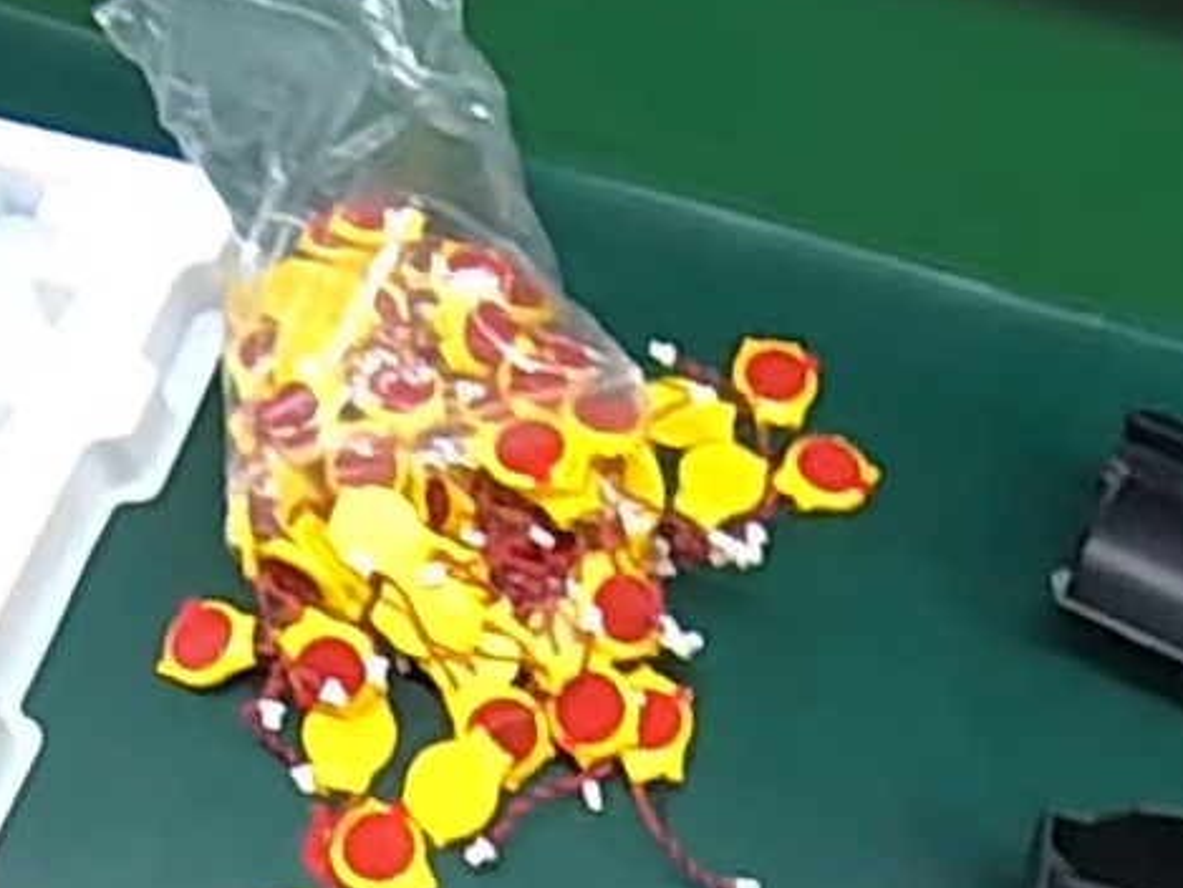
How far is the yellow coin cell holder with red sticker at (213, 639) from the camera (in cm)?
39.6
